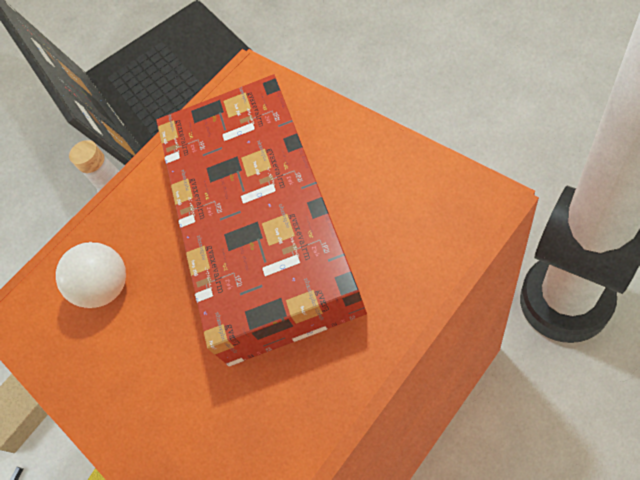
Of the spot at (625, 386) and the ball located at (90, 275), the one with the larger depth is the spot at (625, 386).
The box located at (254, 224) sits 13.9 inches from the camera.
Looking through the camera, the spot at (185, 306) is about 14.9 inches away.
Measured from the camera, the spot at (332, 182) is 15.8 inches away.
